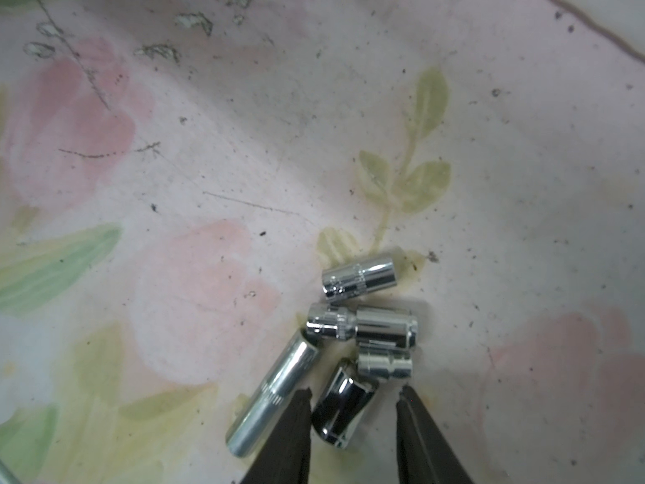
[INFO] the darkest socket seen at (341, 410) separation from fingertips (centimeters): 0.4
